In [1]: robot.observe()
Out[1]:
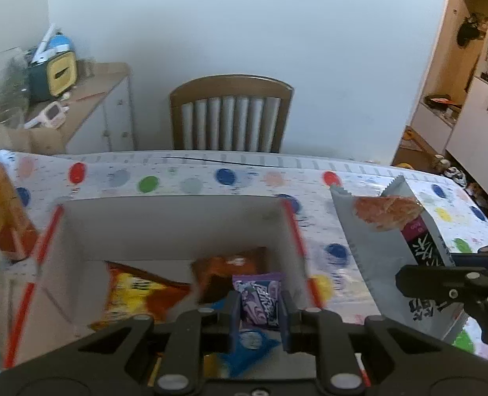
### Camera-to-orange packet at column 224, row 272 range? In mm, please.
319 millimeters

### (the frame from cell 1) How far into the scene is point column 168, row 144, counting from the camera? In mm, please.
1261 millimeters

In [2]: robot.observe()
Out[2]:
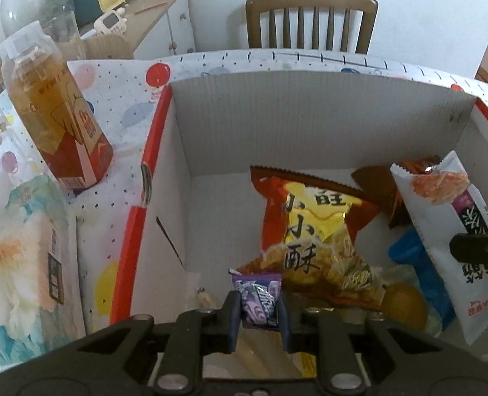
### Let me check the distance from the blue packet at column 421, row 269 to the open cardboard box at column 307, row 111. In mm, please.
155 millimeters

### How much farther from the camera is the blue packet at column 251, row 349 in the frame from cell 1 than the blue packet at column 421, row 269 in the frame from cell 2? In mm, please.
78 millimeters

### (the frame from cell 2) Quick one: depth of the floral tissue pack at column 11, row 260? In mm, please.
151 millimeters

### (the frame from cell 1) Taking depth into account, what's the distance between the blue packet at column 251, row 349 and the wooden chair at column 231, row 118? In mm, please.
930 millimeters

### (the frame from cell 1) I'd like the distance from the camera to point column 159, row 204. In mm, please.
329 millimeters

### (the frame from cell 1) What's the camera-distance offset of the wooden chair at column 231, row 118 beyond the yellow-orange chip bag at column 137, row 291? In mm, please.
810 millimeters

